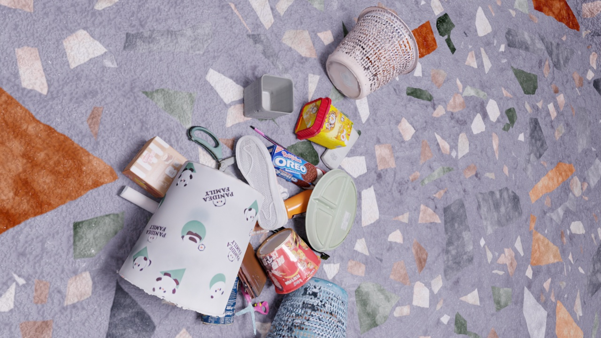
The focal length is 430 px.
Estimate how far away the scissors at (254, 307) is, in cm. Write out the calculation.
Edge pixels: (242, 283), (254, 335)
Real span parallel to the image plane ~ 12.8 cm
Span in the image = sqrt((254 - 242)**2 + (335 - 283)**2) = 53 px
Distance = focal length * real span / span in the image = 430 * 12.8 / 53 = 103.8 cm
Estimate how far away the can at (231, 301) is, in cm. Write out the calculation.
Edge pixels: (238, 278), (201, 320)
Real span parallel to the image plane ~ 12.9 cm
Span in the image = sqrt((238 - 201)**2 + (320 - 278)**2) = 56 px
Distance = focal length * real span / span in the image = 430 * 12.9 / 56 = 99.1 cm
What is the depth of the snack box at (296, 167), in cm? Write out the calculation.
Edge pixels: (267, 148), (321, 177)
Real span parallel to the image plane ~ 16.3 cm
Span in the image = sqrt((321 - 267)**2 + (177 - 148)**2) = 61 px
Distance = focal length * real span / span in the image = 430 * 16.3 / 61 = 114.9 cm
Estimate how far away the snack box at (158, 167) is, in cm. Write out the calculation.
Edge pixels: (170, 146), (140, 186)
Real span parallel to the image plane ~ 10.9 cm
Span in the image = sqrt((170 - 140)**2 + (186 - 146)**2) = 50 px
Distance = focal length * real span / span in the image = 430 * 10.9 / 50 = 93.7 cm
